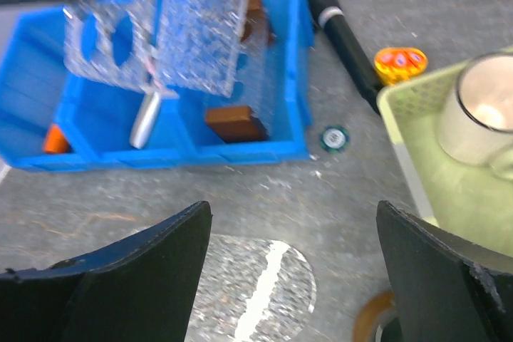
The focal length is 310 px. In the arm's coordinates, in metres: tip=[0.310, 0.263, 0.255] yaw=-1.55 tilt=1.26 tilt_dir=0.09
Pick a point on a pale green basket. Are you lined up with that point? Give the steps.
Pale green basket: at (467, 201)
Spot straight below the gripper: (338, 255)
Offset right in the picture ≈ 0.151 m
Offset up in the picture ≈ 0.057 m
Picture right, in the arm's axes = (cos(yaw), sin(yaw)) = (cos(-1.55), sin(-1.55)) = (0.021, -1.000)
Picture up, in the arm's axes = (-sin(yaw), cos(yaw)) = (1.000, 0.021)
Move = offset right × picture right + offset up × picture up = 0.151 × (0.021, -1.000) + 0.057 × (1.000, 0.021) = (0.060, -0.150) m
Target = tip + move = (0.310, 0.263) + (0.060, -0.150) = (0.370, 0.113) m
Length of the move = √(0.060² + (-0.150)²) = 0.162 m
Lined up (within 0.02 m)? 0.162 ≥ 0.02, so no
